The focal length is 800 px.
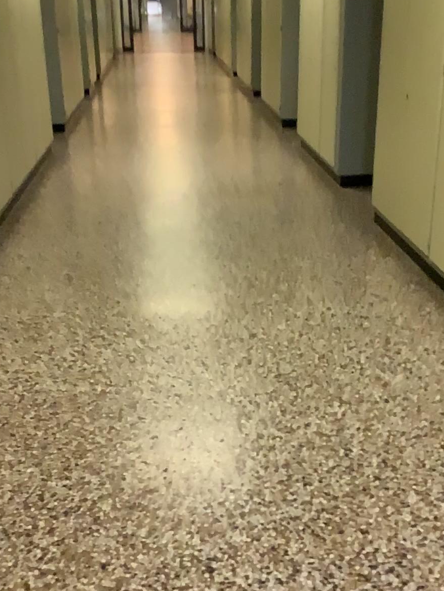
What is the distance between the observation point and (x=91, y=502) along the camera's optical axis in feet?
8.32

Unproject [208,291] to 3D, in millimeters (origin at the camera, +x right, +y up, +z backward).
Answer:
(-73, 21, -4280)

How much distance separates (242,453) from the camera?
2784 millimetres

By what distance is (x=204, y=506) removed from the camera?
251 centimetres

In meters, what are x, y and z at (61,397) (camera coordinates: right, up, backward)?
(-0.64, -0.41, -3.19)

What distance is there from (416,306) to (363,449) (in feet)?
4.68

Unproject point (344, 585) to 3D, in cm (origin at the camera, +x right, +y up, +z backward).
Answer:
(33, -78, -214)

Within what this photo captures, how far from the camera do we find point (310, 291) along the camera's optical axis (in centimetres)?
426

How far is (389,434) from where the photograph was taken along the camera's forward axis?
113 inches

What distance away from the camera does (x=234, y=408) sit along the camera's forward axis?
3081mm

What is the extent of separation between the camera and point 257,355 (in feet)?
11.5

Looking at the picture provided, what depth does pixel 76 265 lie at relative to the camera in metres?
4.71

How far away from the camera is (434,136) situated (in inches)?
165
